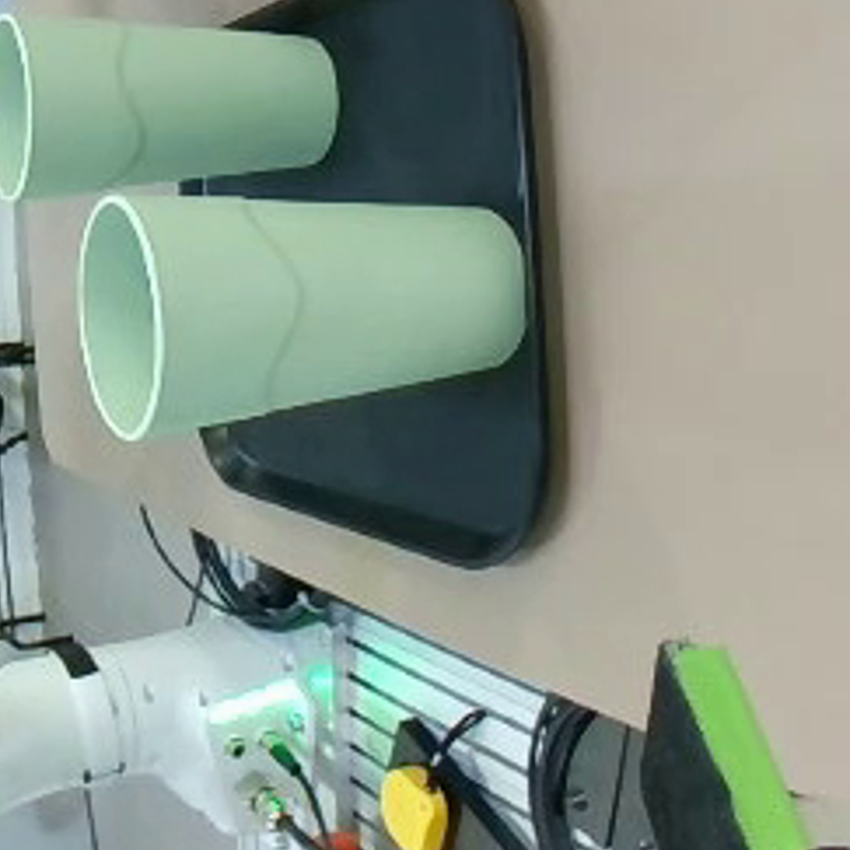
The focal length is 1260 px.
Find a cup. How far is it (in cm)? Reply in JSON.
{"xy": [222, 306], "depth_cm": 41.6}
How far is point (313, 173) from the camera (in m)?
0.633
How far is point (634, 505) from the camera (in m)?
0.441
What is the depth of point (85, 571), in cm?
388.4
